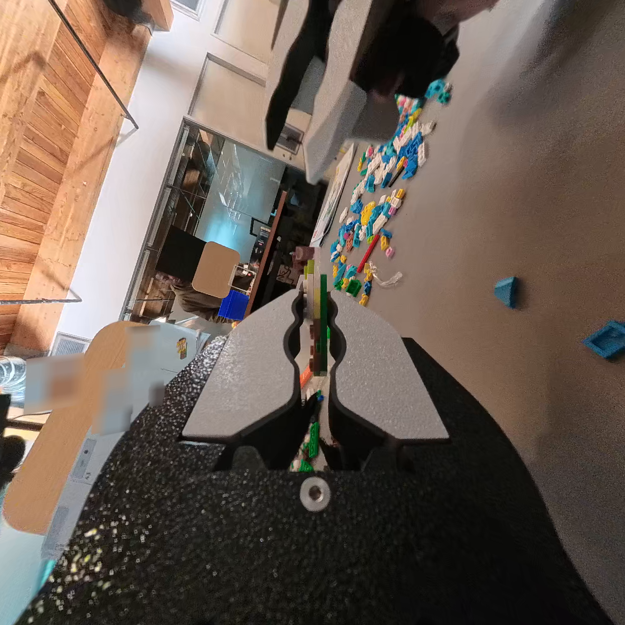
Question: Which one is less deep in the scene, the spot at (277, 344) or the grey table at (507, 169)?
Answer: The spot at (277, 344)

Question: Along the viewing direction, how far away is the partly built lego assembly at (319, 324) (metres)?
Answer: About 0.121 metres

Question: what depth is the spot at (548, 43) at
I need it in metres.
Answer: About 0.143 metres

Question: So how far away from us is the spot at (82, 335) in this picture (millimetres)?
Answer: About 3458 millimetres

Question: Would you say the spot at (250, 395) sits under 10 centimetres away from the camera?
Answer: Yes

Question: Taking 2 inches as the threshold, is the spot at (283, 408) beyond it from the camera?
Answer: Yes

